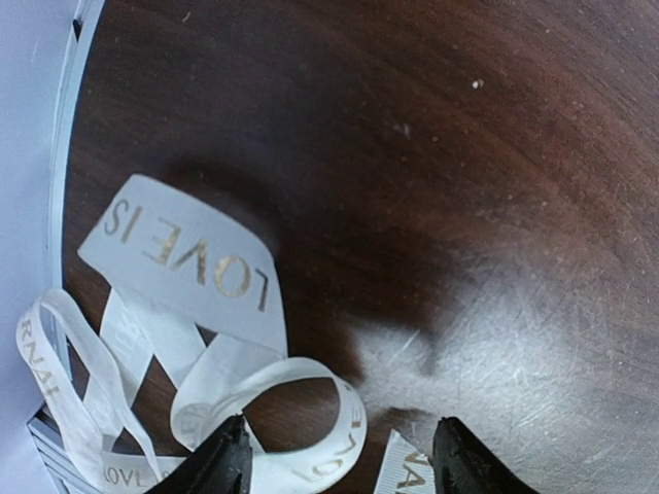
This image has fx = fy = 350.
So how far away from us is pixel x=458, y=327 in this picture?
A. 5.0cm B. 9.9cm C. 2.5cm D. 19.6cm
B
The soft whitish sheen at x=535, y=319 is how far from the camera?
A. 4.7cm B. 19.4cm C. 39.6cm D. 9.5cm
D
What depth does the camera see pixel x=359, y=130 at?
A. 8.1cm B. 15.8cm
A
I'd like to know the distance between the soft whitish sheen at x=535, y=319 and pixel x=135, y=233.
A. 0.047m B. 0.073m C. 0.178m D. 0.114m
D
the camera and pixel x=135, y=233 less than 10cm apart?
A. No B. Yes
B
